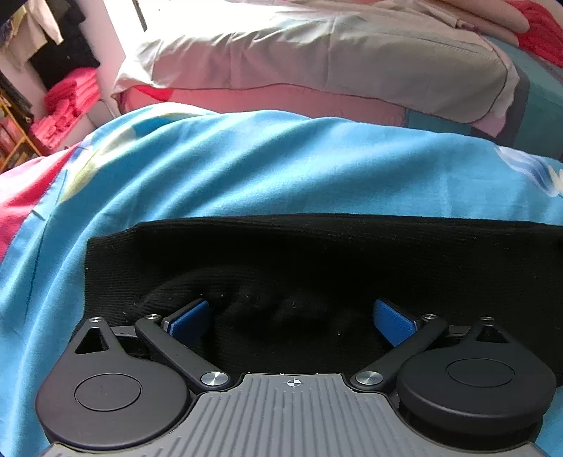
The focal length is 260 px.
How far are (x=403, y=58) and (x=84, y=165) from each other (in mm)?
630

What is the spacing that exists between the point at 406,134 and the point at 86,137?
41.2 cm

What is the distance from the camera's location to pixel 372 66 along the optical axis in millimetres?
483

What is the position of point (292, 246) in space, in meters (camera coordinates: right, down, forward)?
(0.001, 0.005, 0.155)

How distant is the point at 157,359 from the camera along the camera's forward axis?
7.7 centimetres

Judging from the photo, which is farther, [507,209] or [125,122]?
[125,122]

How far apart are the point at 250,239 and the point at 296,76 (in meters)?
0.531

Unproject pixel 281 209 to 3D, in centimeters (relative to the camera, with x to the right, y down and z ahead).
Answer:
(-0.7, -2.0, 18.2)

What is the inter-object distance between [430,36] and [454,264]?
2.126ft

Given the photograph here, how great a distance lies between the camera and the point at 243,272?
0.151 m

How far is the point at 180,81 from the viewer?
547mm

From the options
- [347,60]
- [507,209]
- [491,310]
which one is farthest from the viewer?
[347,60]

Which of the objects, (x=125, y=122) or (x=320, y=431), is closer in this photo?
(x=320, y=431)

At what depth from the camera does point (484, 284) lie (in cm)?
14.1

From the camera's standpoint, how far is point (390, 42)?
44.2 cm

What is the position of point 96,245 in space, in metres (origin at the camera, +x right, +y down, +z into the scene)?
(-0.161, 0.006, 0.172)

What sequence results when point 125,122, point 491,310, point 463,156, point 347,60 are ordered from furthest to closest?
point 347,60 → point 125,122 → point 463,156 → point 491,310

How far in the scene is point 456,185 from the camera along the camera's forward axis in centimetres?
18.4

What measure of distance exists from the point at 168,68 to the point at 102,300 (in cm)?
64.5

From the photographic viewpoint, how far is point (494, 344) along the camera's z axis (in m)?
0.063

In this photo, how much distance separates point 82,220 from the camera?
0.640 feet

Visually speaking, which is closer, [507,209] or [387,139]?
[507,209]

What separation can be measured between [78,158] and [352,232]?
350mm
